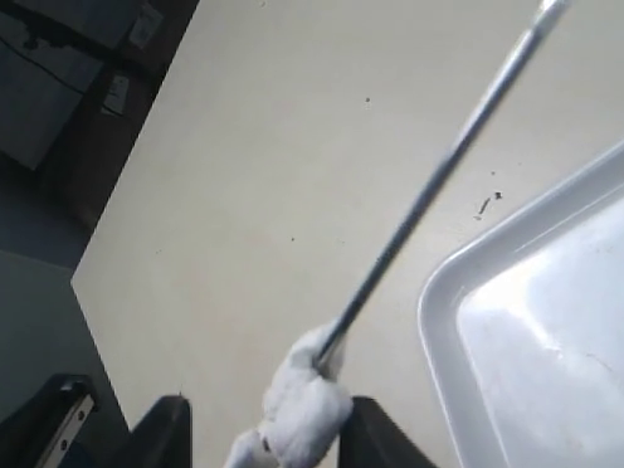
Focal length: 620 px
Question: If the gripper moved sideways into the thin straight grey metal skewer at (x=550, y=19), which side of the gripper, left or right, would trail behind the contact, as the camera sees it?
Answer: left

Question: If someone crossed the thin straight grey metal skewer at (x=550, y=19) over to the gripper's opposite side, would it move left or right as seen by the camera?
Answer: left

